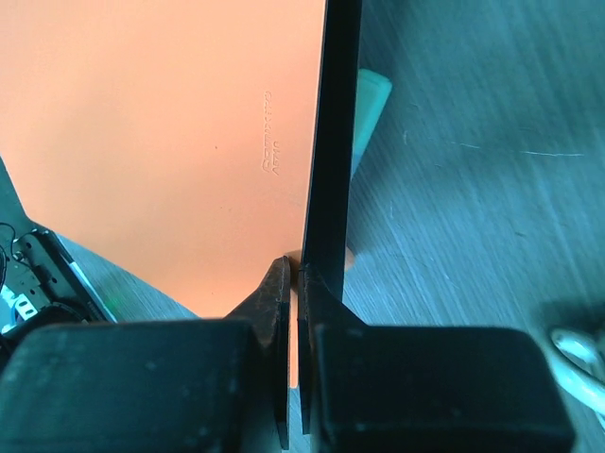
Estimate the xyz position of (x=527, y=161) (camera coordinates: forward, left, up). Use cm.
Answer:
(21.1, -12.9, 3.7)

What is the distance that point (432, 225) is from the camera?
0.787 feet

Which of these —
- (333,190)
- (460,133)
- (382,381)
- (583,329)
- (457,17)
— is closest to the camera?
(382,381)

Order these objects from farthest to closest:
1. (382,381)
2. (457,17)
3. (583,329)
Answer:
(583,329) > (457,17) > (382,381)

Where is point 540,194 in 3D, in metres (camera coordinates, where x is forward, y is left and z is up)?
(0.215, -0.139, 0.018)

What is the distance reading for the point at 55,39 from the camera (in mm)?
238

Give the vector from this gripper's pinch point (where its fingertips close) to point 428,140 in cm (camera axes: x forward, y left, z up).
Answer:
(7.2, -7.8, 7.0)

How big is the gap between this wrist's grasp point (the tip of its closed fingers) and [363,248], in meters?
0.12

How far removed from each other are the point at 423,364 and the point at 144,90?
9.25 inches

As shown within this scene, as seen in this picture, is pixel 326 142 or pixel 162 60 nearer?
pixel 326 142

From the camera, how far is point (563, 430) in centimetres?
2.9

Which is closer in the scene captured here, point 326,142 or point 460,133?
point 326,142

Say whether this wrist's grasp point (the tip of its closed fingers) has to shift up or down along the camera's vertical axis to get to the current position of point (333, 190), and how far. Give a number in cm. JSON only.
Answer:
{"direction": "up", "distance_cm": 3.3}

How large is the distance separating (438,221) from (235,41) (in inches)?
6.30

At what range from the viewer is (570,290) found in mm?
230

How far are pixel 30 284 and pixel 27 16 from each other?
0.833 feet

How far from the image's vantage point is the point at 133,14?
0.21 metres

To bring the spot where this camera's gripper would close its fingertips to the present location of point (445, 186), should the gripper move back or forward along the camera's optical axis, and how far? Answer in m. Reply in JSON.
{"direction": "forward", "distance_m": 0.079}

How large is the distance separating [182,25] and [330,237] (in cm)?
14.4

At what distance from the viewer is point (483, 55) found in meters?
0.20

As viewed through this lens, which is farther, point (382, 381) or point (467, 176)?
point (467, 176)

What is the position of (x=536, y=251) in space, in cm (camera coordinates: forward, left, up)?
(22.8, -14.4, -1.6)

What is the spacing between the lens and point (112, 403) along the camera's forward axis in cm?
3.0

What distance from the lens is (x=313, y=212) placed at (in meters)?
0.15

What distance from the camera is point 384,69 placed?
214 mm

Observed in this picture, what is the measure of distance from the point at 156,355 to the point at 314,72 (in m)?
0.17

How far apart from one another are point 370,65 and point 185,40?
105mm
